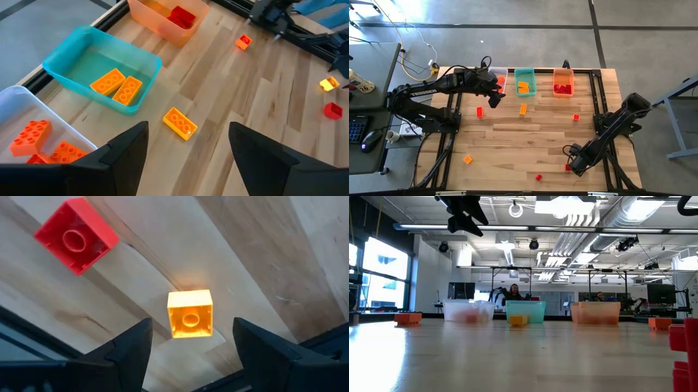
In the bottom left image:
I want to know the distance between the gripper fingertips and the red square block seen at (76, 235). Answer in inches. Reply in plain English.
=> Measured from the fingertips, the red square block seen at (76, 235) is 3.6 inches away.
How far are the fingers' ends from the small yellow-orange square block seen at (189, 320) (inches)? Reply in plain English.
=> The small yellow-orange square block seen at (189, 320) sits 1.0 inches from the gripper's fingertips.
